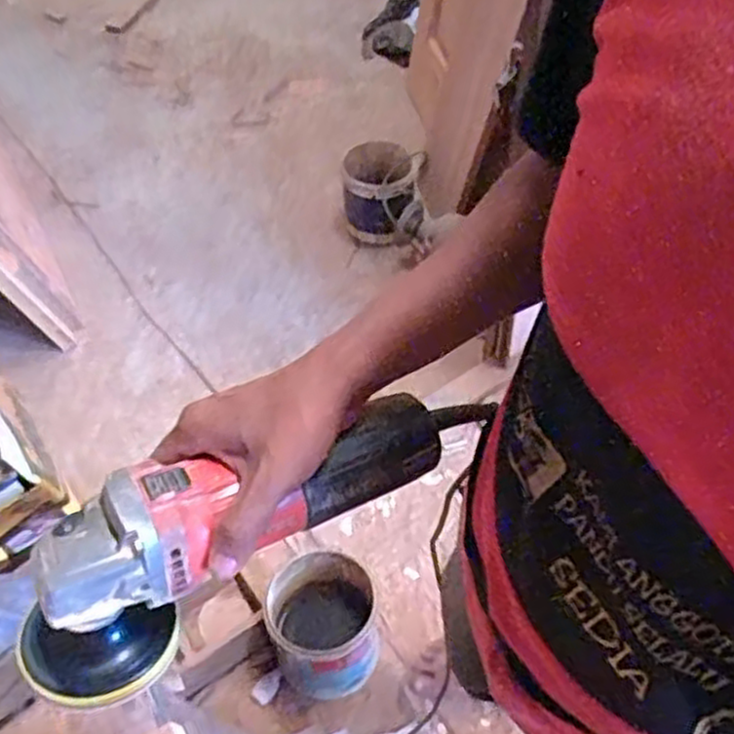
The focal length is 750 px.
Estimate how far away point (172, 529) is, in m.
0.397
